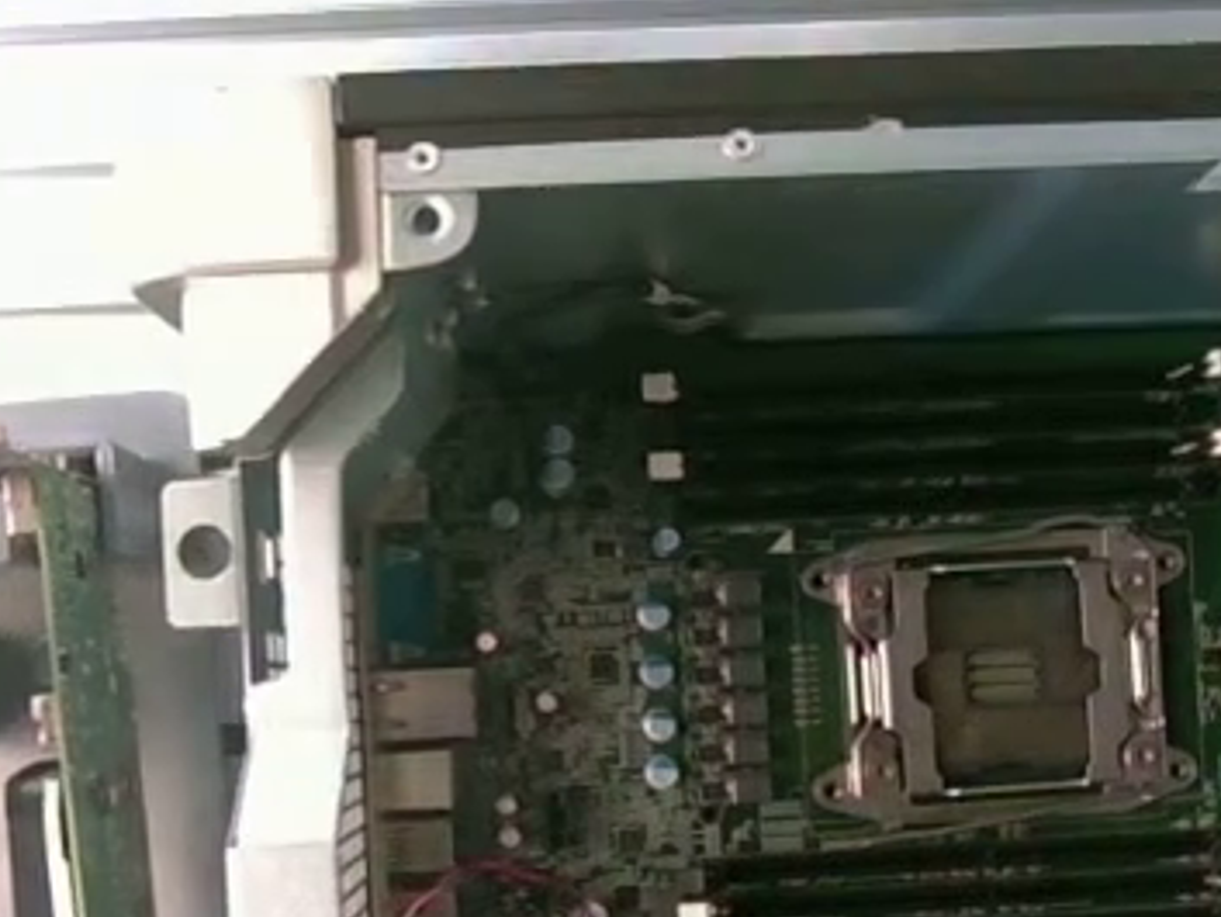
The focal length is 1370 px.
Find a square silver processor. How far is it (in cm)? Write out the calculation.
Pixel: (1001, 655)
Edge pixels: (850, 682), (1161, 665)
Apparent span = √((1161 - 850)² + (682 - 665)²) = 311 px
True span ≈ 8.3 cm
Distance from the camera = focal length · true span / apparent span = 1370 · 8.3 / 311 = 36.6 cm
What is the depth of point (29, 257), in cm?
37.9
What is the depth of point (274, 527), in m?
0.23
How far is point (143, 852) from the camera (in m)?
0.35
